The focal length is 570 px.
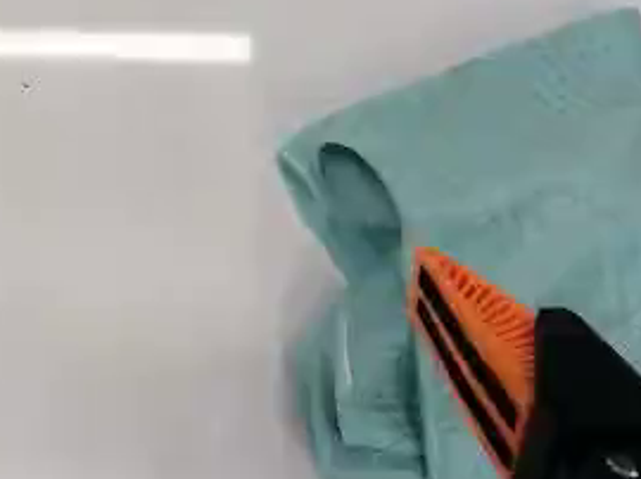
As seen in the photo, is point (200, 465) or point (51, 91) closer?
point (51, 91)

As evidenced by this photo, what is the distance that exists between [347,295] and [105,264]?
12.4 centimetres

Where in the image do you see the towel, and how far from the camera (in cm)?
[513, 188], 28.4 cm

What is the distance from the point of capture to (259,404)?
31.7 centimetres

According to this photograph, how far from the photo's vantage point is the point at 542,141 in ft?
0.985

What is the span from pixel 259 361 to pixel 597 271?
0.160 metres

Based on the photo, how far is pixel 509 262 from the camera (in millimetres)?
281

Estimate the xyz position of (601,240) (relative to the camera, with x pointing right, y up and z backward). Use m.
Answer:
(0.117, 0.003, -0.286)

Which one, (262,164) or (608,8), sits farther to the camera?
(608,8)

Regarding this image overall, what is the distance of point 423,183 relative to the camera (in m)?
0.272

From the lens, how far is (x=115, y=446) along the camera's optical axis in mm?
302

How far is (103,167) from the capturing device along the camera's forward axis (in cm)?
28.1

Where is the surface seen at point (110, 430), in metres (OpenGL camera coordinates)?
(-0.110, -0.100, -0.301)

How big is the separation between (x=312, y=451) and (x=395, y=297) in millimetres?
95

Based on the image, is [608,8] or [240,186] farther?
[608,8]

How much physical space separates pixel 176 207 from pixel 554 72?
0.652 ft

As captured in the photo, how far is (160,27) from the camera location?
277mm

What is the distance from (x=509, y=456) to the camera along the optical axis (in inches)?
5.66
